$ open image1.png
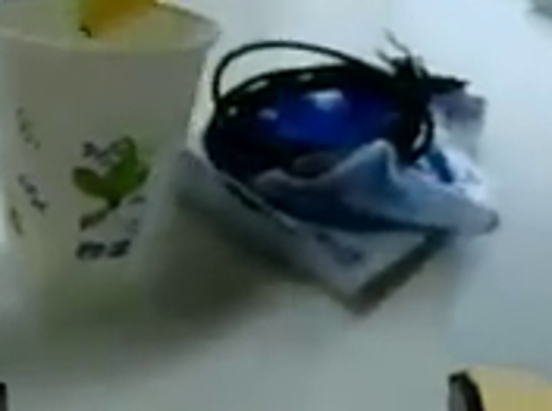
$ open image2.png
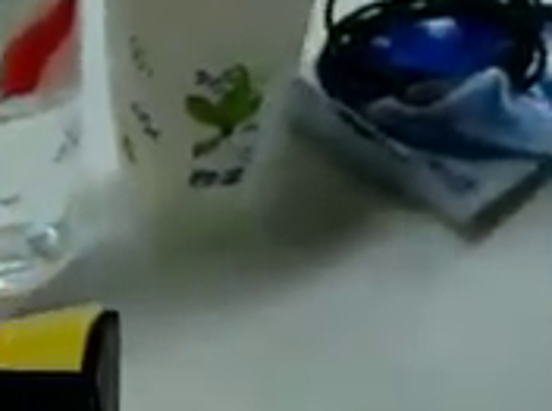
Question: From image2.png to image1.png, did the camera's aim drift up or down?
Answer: Up

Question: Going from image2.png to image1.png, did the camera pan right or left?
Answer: Right

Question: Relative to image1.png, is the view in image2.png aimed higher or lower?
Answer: Lower

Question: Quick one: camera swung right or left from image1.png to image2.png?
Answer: Left

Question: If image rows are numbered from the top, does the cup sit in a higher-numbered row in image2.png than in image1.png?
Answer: No

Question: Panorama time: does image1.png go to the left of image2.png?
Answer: No

